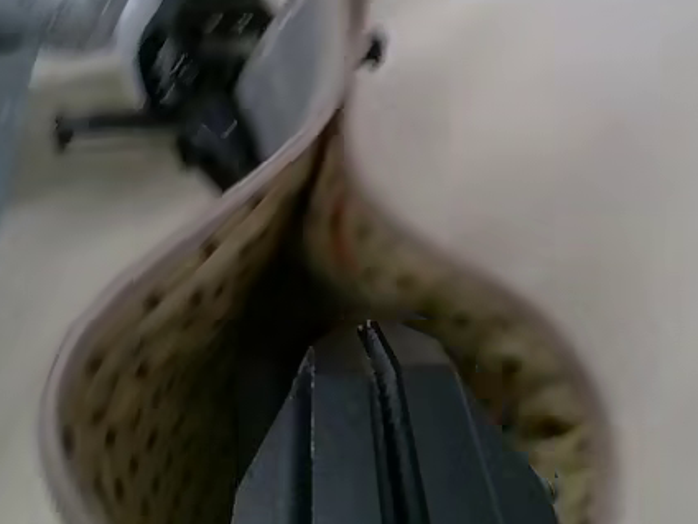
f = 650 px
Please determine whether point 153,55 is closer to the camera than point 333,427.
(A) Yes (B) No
(B)
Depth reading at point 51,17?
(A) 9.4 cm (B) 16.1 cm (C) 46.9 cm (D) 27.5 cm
(D)
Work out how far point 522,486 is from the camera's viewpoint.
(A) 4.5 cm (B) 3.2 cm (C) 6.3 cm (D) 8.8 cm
(C)
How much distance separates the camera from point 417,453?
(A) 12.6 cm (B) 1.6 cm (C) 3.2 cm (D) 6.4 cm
(D)
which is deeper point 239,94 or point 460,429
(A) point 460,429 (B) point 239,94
(B)
